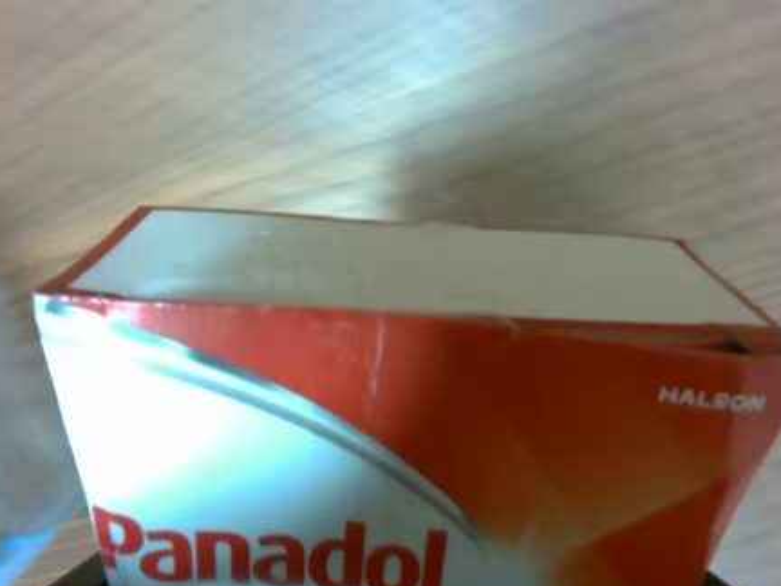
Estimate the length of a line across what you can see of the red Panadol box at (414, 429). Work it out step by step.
Actual size ≈ 6.9 cm
Opposite edges: (68, 427), (777, 433)
Size in pixels = √((777 - 68)² + (433 - 427)²) = 709 px
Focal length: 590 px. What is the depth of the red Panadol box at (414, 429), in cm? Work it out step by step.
Depth = focal length × actual size / size in pixels = 590 × 6.9 / 709 = 5.7 cm
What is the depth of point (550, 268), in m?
0.067
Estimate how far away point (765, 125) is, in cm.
16.1
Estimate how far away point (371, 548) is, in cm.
6.2
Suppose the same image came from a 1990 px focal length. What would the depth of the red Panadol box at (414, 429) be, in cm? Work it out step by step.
Depth = focal length × actual size / size in pixels = 1990 × 6.9 / 709 = 19.4 cm
